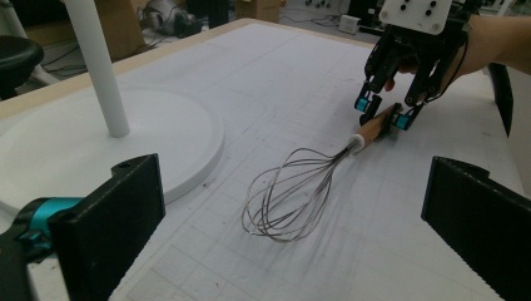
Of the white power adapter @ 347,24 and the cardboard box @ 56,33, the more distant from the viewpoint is the white power adapter.
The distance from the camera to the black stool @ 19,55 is 92 cm.
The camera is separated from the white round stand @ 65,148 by 25 cm.
